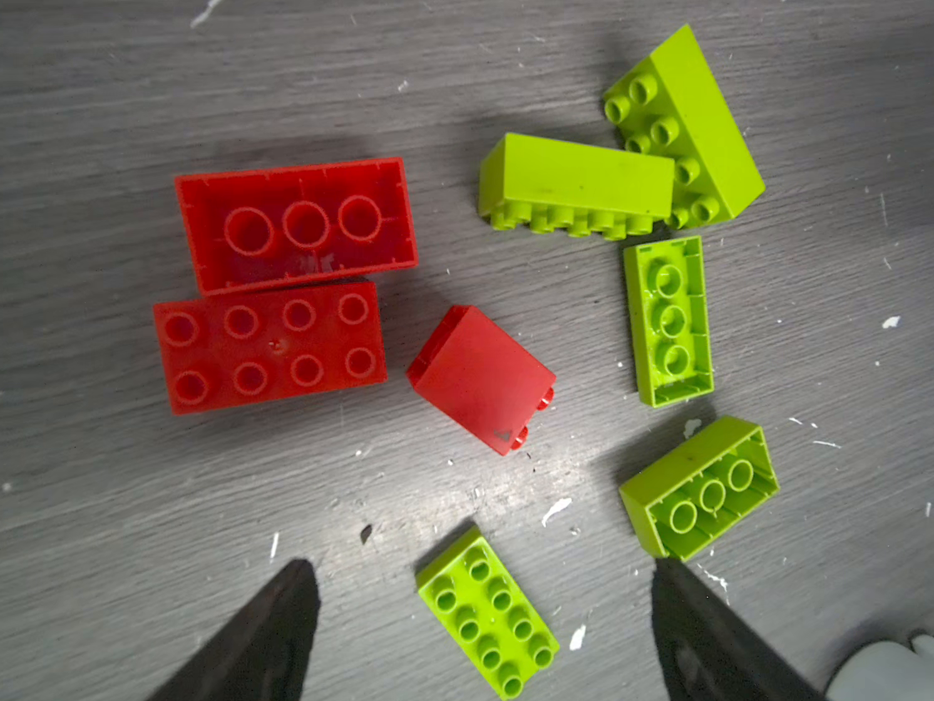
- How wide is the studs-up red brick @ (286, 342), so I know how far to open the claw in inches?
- 1.2 inches
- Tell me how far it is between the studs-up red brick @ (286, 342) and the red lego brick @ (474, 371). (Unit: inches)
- 2.3 inches
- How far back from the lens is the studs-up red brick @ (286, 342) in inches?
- 5.1 inches
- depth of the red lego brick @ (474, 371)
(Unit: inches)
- 5.3 inches
